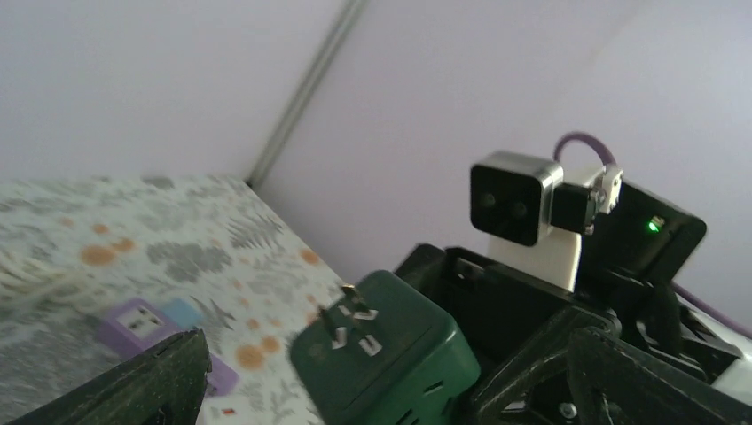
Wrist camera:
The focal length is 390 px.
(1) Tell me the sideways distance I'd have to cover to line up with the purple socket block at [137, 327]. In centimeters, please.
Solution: left: 27.0 centimeters
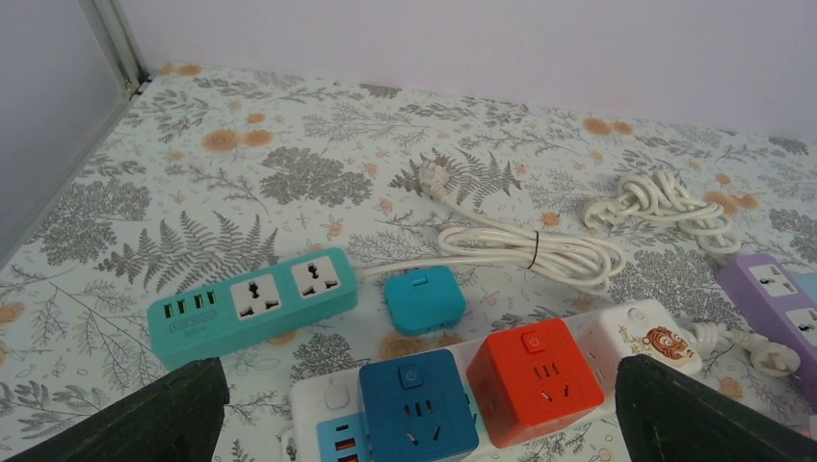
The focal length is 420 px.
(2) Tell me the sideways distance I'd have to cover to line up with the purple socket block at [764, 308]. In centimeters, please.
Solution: right: 32.9 centimeters
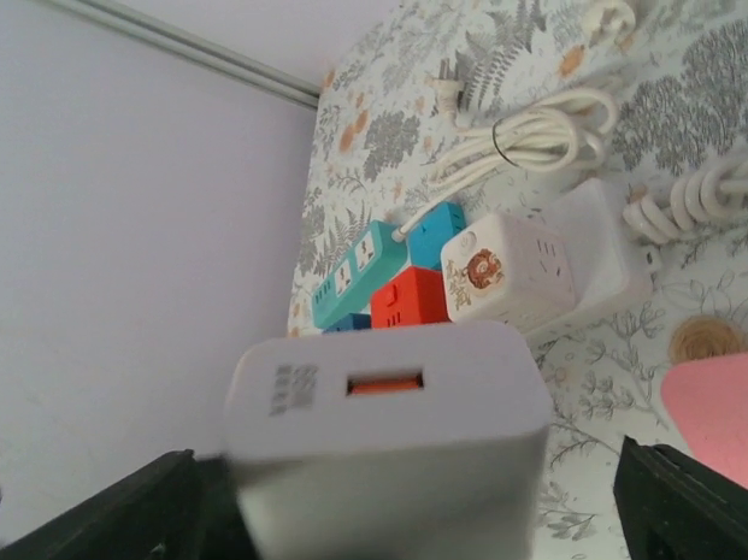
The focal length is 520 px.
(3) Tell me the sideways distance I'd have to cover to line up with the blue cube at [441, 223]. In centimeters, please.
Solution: right: 1.5 centimeters
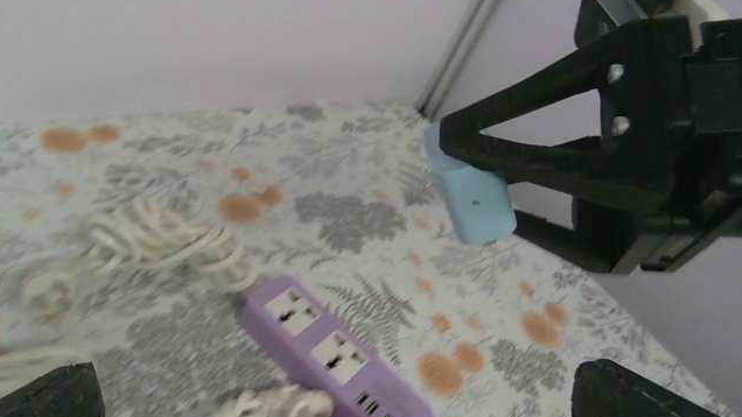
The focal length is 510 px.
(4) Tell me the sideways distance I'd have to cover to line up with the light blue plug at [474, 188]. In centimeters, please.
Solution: right: 5.6 centimeters
